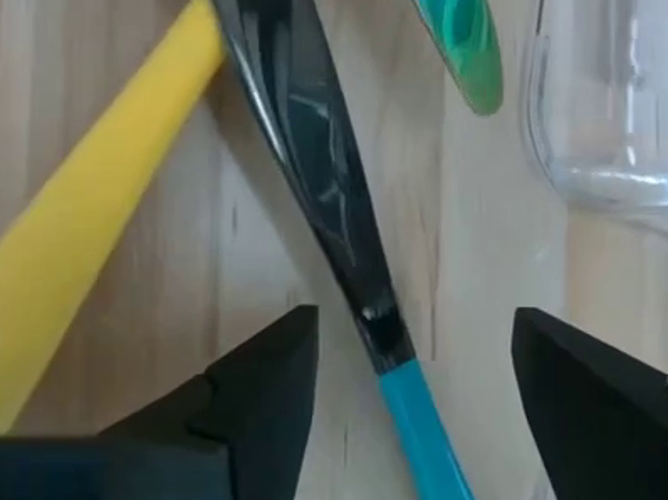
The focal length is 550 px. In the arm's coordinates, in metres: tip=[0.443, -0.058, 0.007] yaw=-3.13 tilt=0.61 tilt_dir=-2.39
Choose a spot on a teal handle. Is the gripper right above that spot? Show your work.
Teal handle: at (430, 442)
Going straight down, the gripper lands at: (396, 322)
Offset right in the picture ≈ 0.012 m
Offset up in the picture ≈ -0.028 m
Picture right, in the arm's axes = (cos(yaw), sin(yaw)) = (cos(-3.13), sin(-3.13)) = (-1.000, -0.012)
Picture up, in the arm's axes = (-sin(yaw), cos(yaw)) = (0.012, -1.000)
Move = offset right × picture right + offset up × picture up = 0.012 × (-1.000, -0.012) + (-0.028) × (0.012, -1.000) = (-0.012, 0.028) m
New position = tip + move = (0.443, -0.058) + (-0.012, 0.028) = (0.431, -0.030) m
Length of the move = √((-0.012)² + 0.028²) = 0.030 m
Lined up (within 0.02 m)? 0.030 ≥ 0.02, so no
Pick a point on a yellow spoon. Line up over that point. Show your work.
Yellow spoon: at (64, 234)
Going straight down, the gripper lands at: (396, 322)
Offset right in the picture ≈ -0.063 m
Offset up in the picture ≈ 0.018 m
Picture right, in the arm's axes = (cos(yaw), sin(yaw)) = (cos(-3.13), sin(-3.13)) = (-1.000, -0.012)
Picture up, in the arm's axes = (-sin(yaw), cos(yaw)) = (0.012, -1.000)
Move = offset right × picture right + offset up × picture up = -0.063 × (-1.000, -0.012) + 0.018 × (0.012, -1.000) = (0.063, -0.017) m
New position = tip + move = (0.443, -0.058) + (0.063, -0.017) = (0.506, -0.075) m
Length of the move = √(0.063² + (-0.017)²) = 0.065 m
Lined up before the move (within 0.02 m)? 0.065 ≥ 0.02, so no
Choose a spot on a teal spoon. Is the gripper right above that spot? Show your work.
Teal spoon: at (442, 7)
Going straight down, the gripper lands at: (396, 322)
Offset right in the picture ≈ 0.006 m
Offset up in the picture ≈ 0.066 m
Picture right, in the arm's axes = (cos(yaw), sin(yaw)) = (cos(-3.13), sin(-3.13)) = (-1.000, -0.012)
Picture up, in the arm's axes = (-sin(yaw), cos(yaw)) = (0.012, -1.000)
Move = offset right × picture right + offset up × picture up = 0.006 × (-1.000, -0.012) + 0.066 × (0.012, -1.000) = (-0.005, -0.066) m
New position = tip + move = (0.443, -0.058) + (-0.005, -0.066) = (0.438, -0.124) m
Length of the move = √((-0.005)² + (-0.066)²) = 0.066 m
Lined up (within 0.02 m)? 0.066 ≥ 0.02, so no
